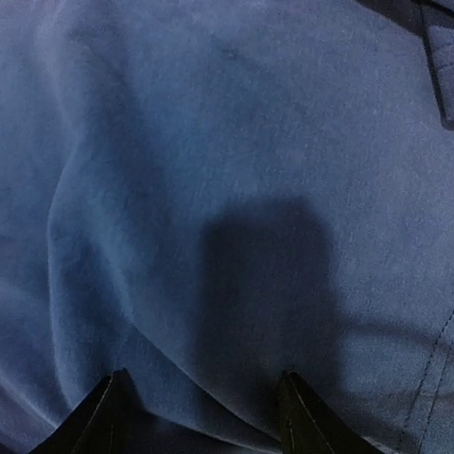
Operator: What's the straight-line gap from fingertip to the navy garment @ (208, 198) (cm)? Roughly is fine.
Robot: 6 cm
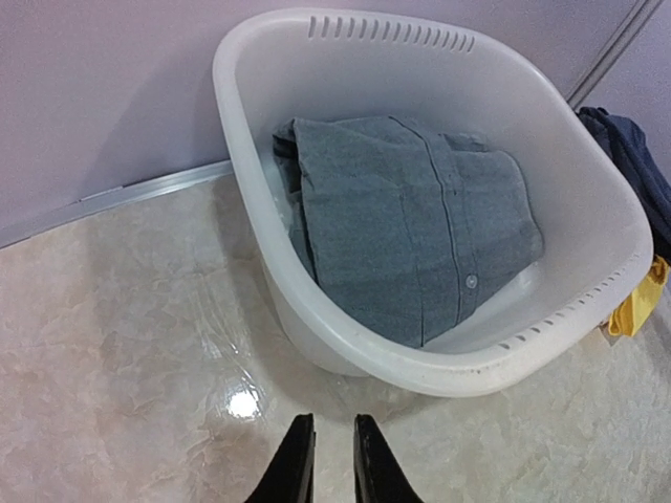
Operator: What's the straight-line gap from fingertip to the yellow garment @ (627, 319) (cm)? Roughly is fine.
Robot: 42 cm
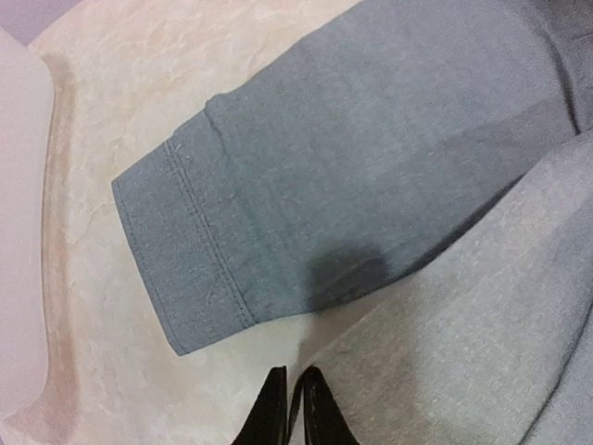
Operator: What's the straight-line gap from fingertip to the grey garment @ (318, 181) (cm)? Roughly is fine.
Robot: 9 cm
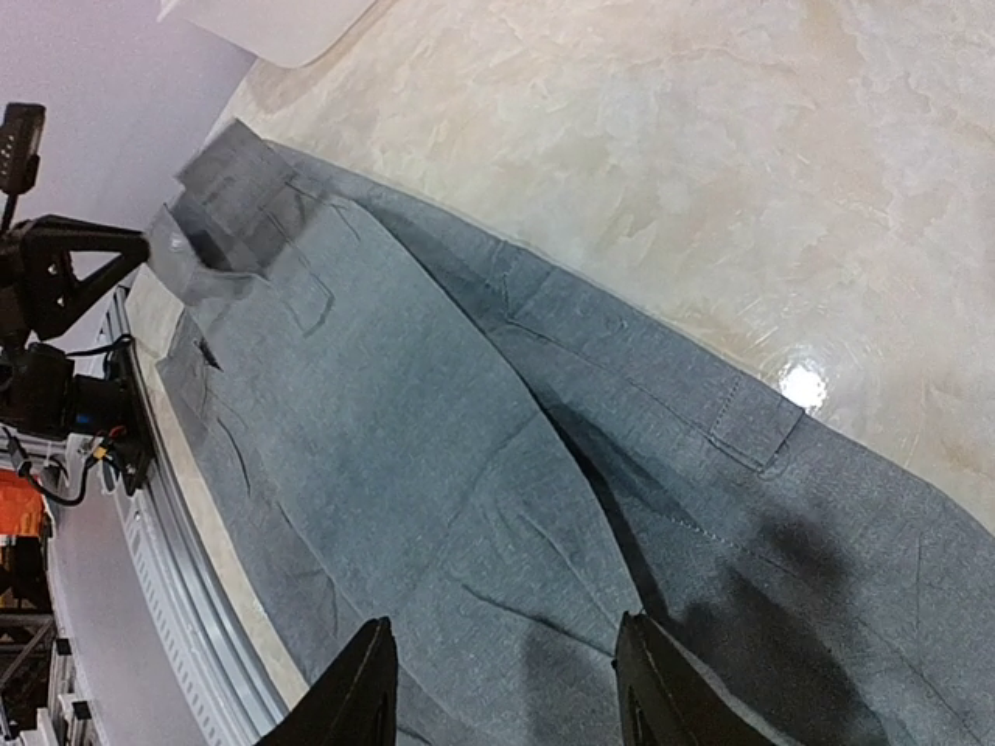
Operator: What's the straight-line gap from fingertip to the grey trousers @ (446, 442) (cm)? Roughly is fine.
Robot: 14 cm
